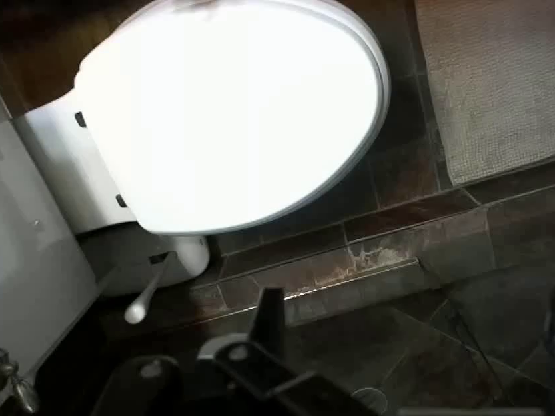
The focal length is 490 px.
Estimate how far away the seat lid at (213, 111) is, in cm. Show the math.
Real span ≈ 42.6 cm
Opposite edges: (107, 166), (358, 36)
Apparent span = sqrt((358 - 107)^2 + (166 - 36)^2) = 283 px
Distance from the camera = focal length * real span / apparent span = 490 * 42.6 / 283 = 73.8 cm
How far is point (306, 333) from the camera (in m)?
1.245
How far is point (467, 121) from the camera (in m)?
1.163
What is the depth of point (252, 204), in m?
0.784
